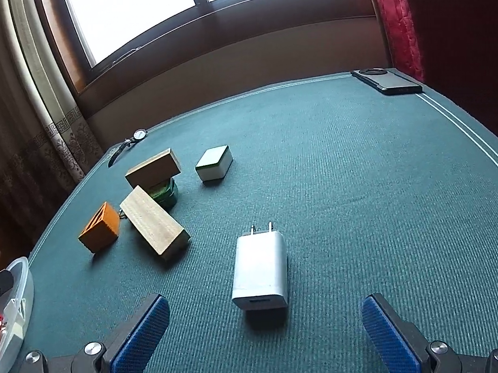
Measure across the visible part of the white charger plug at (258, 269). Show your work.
Actual span ≈ 4.7 cm
Endpoints: (257, 232), (260, 309)
Span in pixels = √((260 - 257)² + (309 - 232)²) = 77 px
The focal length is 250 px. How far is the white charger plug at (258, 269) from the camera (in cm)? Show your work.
Depth = focal length × actual span / span in pixels = 250 × 4.7 / 77 = 15.3 cm
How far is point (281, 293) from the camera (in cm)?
12.9
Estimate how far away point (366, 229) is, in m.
0.16
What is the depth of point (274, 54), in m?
0.57
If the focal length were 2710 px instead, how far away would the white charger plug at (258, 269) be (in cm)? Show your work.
Depth = focal length × actual span / span in pixels = 2710 × 4.7 / 77 = 165.4 cm
